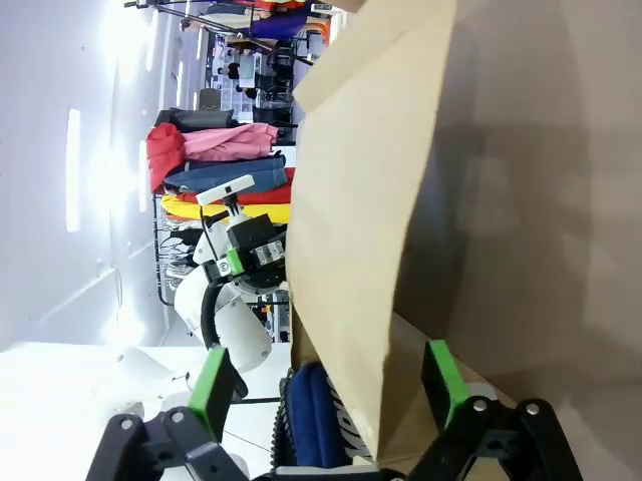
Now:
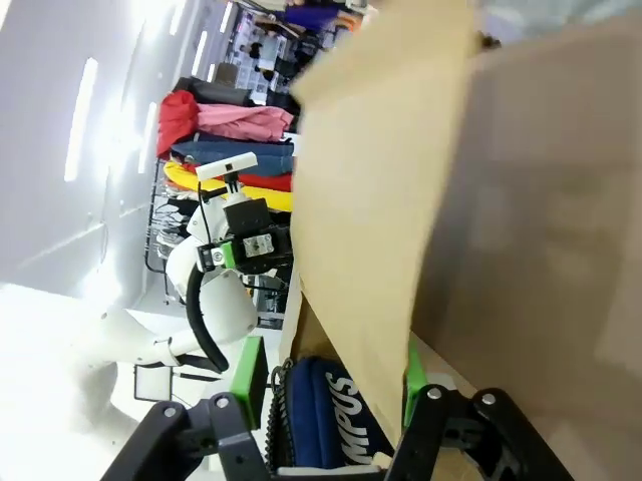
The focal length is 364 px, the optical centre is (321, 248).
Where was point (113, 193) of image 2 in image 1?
[119, 236]
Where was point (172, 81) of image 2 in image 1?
[156, 116]
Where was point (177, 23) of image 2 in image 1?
[151, 58]
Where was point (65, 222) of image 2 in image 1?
[76, 272]
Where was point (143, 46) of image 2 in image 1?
[123, 87]
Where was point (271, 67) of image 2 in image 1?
[252, 85]
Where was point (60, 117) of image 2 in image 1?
[52, 171]
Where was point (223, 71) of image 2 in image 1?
[205, 97]
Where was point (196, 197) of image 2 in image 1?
[198, 225]
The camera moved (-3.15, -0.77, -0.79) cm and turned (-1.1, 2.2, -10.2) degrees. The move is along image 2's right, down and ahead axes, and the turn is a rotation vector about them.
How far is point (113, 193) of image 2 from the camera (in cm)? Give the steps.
Match in image 1: (119, 236)
Lens distortion: too large to triangulate
Depth: about 389.7 cm
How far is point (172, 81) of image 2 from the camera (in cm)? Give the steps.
Match in image 1: (156, 116)
Lens distortion: too large to triangulate
Depth: about 517.4 cm
